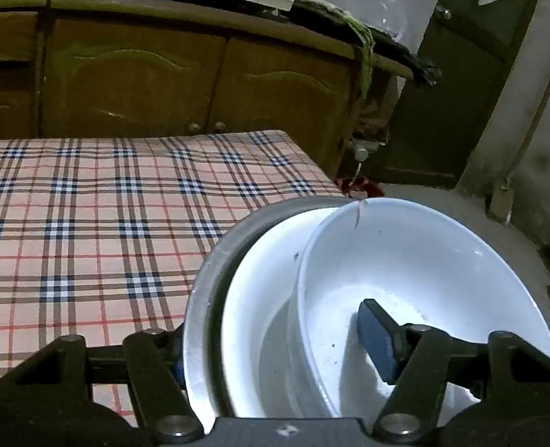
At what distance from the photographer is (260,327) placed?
116 millimetres

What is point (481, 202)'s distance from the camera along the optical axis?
214.9 centimetres

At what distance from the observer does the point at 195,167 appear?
610 millimetres

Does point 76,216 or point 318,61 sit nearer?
point 76,216

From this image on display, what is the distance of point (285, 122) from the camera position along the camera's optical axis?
0.865m

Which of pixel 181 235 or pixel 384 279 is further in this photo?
pixel 181 235

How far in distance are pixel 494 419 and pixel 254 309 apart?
7.9 cm

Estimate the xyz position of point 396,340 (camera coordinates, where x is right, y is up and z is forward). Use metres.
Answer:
(0.036, -0.035, 0.104)

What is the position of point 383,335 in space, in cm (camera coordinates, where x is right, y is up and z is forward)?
(3.4, -3.5, 11.2)

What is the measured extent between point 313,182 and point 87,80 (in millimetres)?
484

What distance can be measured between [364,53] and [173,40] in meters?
0.428

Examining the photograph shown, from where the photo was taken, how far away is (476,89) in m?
1.751

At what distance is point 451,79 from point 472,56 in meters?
0.182

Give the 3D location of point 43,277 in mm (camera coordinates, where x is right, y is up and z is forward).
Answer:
(-243, -56, 340)

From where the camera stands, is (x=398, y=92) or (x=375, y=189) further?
(x=398, y=92)

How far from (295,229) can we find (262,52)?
2.290 ft

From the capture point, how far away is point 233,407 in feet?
0.294

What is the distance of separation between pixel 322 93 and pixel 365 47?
151 millimetres

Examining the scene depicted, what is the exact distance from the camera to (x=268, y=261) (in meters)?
0.130

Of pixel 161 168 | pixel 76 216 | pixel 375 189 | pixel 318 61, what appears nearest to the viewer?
pixel 76 216

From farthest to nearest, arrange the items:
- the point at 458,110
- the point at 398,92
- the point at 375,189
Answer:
the point at 458,110
the point at 398,92
the point at 375,189

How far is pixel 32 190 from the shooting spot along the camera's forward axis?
17.16 inches

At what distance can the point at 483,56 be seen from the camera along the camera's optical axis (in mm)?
1622
